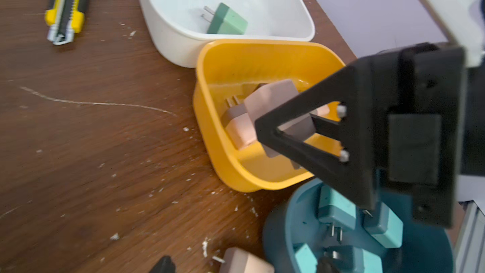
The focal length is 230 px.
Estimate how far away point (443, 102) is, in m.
0.080
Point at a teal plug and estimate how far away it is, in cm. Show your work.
Position in the image: (227, 21)
Edges: (203, 17), (244, 19)
Apparent size = √((244 − 203)² + (19 − 17)²) = 41 px
Physical size ≈ 6.0 cm
Distance = focal length × physical size / apparent size = 230 × 6.0 / 41 = 33.7 cm
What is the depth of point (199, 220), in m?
0.230
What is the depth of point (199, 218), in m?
0.231
